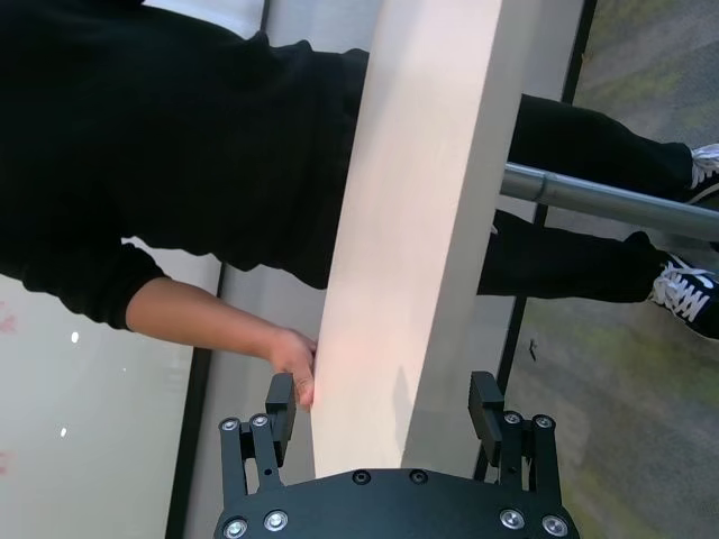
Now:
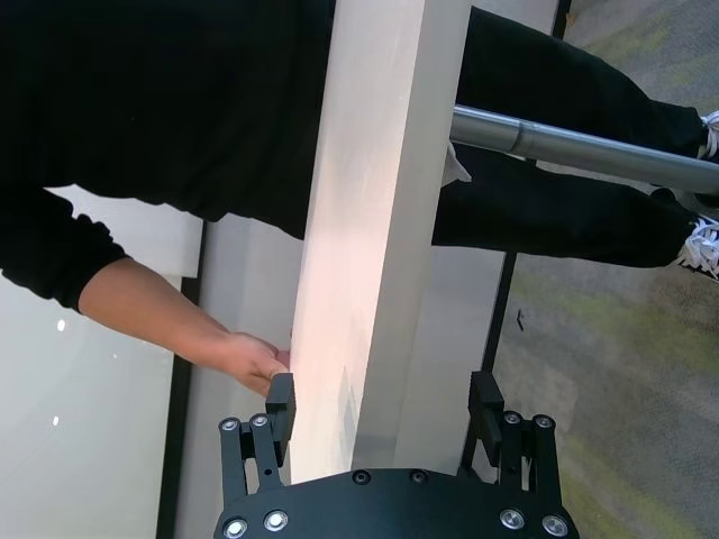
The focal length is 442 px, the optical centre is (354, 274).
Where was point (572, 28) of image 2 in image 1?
[588, 67]
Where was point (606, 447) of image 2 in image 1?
[619, 483]
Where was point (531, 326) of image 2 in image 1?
[544, 356]
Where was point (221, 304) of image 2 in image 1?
hidden
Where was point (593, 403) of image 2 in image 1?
[606, 437]
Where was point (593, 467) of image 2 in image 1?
[606, 503]
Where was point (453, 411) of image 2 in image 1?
[463, 439]
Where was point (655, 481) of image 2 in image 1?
[670, 520]
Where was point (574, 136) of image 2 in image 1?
[595, 187]
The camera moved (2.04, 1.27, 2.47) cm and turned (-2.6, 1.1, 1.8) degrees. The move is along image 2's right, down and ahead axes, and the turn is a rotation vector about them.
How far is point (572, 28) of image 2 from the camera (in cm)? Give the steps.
Match in image 1: (588, 67)
Lens distortion: small
With the camera's turn undone = (588, 67) rotated by (2.6, -1.1, -1.8) degrees = (575, 37)
Parallax in y = 37 - 28 = 9 px, too small to triangulate
Depth by eye ≈ 133.7 cm
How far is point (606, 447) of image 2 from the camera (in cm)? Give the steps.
Match in image 1: (619, 483)
Lens distortion: small
With the camera's turn undone = (619, 483) rotated by (2.6, -1.1, -1.8) degrees = (608, 449)
Parallax in x = 608 - 606 = 2 px, too small to triangulate
Depth by eye ≈ 101.9 cm
